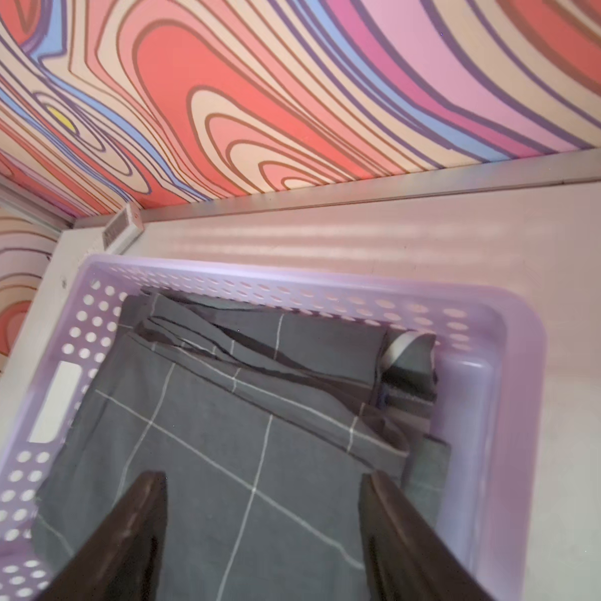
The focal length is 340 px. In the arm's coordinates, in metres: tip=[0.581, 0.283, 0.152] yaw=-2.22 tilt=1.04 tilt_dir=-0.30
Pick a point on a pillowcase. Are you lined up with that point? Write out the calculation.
Pillowcase: at (221, 458)
Where the gripper would land if it went straight down: (361, 491)
Offset right in the image ≈ -0.088 m
Offset up in the image ≈ 0.017 m
Image right, in the arm's axes = (cos(yaw), sin(yaw)) = (cos(-2.22), sin(-2.22)) = (-0.605, -0.797)
Image up, in the arm's axes = (-sin(yaw), cos(yaw)) = (0.797, -0.605)
Move = offset right × image right + offset up × image up = -0.088 × (-0.605, -0.797) + 0.017 × (0.797, -0.605) = (0.067, 0.060) m
New position = tip + move = (0.581, 0.283) + (0.067, 0.060) = (0.648, 0.343) m
Distance to move = √(0.067² + 0.060²) = 0.090 m
Lined up (within 0.02 m)? 0.090 ≥ 0.02, so no
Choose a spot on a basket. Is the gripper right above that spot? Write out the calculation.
Basket: at (502, 416)
Where the gripper would land if it went straight down: (361, 491)
Offset right in the image ≈ 0.061 m
Offset up in the image ≈ 0.022 m
Image right, in the arm's axes = (cos(yaw), sin(yaw)) = (cos(-2.22), sin(-2.22)) = (-0.605, -0.797)
Image up, in the arm's axes = (-sin(yaw), cos(yaw)) = (0.797, -0.605)
Move = offset right × image right + offset up × image up = 0.061 × (-0.605, -0.797) + 0.022 × (0.797, -0.605) = (-0.019, -0.062) m
New position = tip + move = (0.581, 0.283) + (-0.019, -0.062) = (0.562, 0.221) m
Distance to move = √((-0.019)² + (-0.062)²) = 0.065 m
Lined up (within 0.02 m)? 0.065 ≥ 0.02, so no
